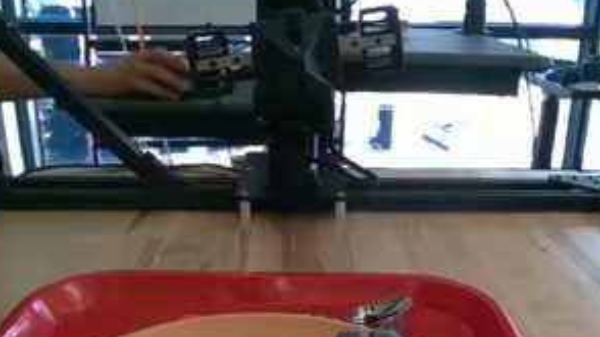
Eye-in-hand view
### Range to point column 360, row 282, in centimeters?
The depth is 53.1 cm.

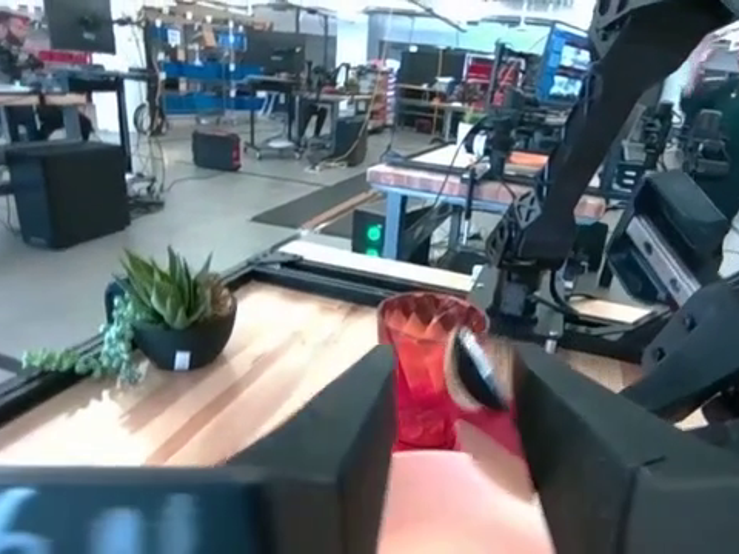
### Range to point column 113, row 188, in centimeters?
The depth is 354.7 cm.

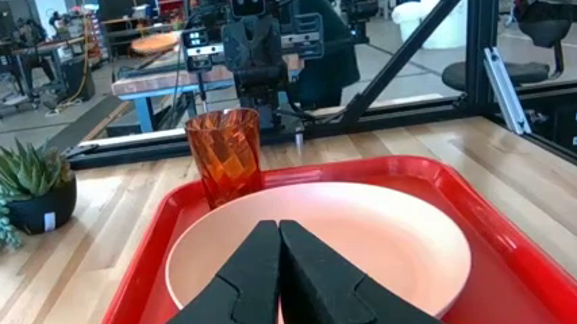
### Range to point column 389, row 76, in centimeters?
The depth is 74.7 cm.

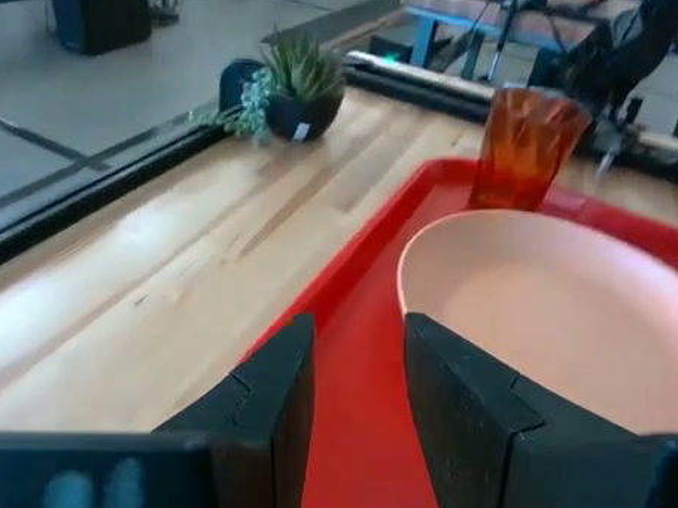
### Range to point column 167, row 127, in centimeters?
The depth is 252.6 cm.

